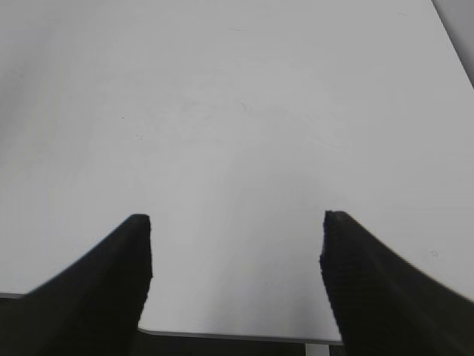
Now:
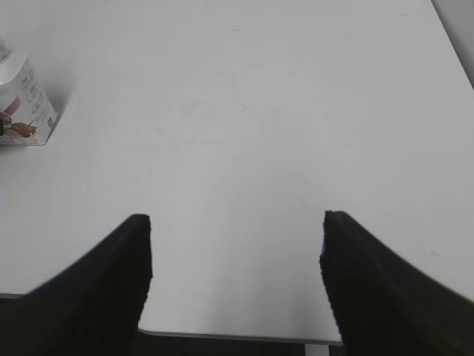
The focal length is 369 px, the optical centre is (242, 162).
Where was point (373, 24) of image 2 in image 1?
[374, 23]
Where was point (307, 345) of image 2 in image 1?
[307, 344]
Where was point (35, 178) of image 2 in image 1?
[34, 177]
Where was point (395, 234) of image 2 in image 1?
[395, 234]
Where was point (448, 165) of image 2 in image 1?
[448, 165]
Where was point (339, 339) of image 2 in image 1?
[339, 339]
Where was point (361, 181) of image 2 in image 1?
[362, 180]
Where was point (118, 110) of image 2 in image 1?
[117, 109]
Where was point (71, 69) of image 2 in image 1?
[70, 68]
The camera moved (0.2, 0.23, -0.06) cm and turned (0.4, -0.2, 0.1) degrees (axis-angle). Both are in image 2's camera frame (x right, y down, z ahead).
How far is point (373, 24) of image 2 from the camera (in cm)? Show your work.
Match in image 1: (374, 23)
Lens distortion: small
Corrected for the turn = (374, 23) rotated by (-0.4, 0.2, -0.1) degrees = (375, 26)
Shift in x = 375 - 373 = 2 px, too small to triangulate
Depth by eye ≈ 59.8 cm
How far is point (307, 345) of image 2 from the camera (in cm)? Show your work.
Match in image 1: (307, 344)
Lens distortion: small
Corrected for the turn = (307, 344) rotated by (-0.4, 0.2, -0.1) degrees = (309, 347)
Shift in x = 309 - 307 = 2 px, too small to triangulate
Depth by eye ≈ 31.2 cm
